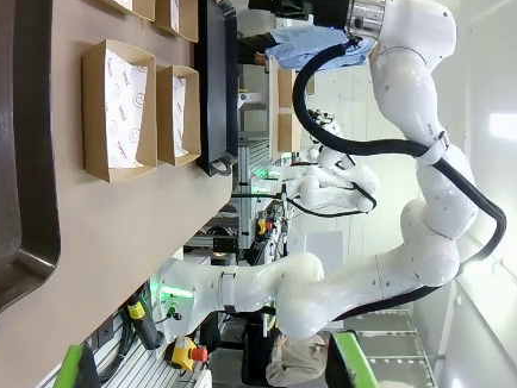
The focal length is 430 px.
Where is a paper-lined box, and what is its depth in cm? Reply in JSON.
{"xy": [138, 60], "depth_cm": 50.7}
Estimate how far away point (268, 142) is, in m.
2.560
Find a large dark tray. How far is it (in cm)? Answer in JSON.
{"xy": [215, 48], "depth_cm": 84.7}
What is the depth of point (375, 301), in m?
0.897
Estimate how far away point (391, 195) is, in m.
4.460
